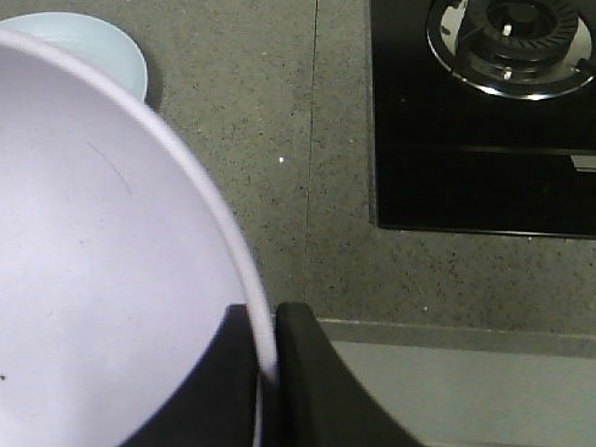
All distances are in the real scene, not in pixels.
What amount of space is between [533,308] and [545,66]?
9.89 inches

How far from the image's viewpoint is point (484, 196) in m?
0.526

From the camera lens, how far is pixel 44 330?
159 millimetres

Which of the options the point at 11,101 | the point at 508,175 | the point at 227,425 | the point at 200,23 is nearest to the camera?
the point at 227,425

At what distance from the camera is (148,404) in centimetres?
15.0

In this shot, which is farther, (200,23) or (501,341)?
(200,23)

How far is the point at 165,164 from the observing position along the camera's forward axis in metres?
0.131

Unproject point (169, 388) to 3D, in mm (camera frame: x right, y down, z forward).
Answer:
(-31, 40, 148)

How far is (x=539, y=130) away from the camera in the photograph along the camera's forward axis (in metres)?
0.566

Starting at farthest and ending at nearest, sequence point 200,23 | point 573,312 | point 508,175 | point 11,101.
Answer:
point 200,23
point 508,175
point 573,312
point 11,101

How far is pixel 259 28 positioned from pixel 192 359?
1.845 ft

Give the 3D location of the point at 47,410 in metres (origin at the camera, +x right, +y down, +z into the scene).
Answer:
(-0.066, 0.049, 0.159)

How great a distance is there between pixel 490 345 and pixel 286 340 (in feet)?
1.387

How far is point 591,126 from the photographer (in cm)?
56.8

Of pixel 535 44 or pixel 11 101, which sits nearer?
pixel 11 101

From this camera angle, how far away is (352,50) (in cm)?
63.1

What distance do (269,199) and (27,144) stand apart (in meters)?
0.389

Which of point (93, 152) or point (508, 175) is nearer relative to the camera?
point (93, 152)

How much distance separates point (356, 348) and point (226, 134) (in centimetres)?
22.9

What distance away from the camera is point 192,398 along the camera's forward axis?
0.269 feet

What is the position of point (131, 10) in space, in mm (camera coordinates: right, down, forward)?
(-188, -241, 667)

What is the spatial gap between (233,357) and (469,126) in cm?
51.6

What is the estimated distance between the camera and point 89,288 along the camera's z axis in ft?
0.511
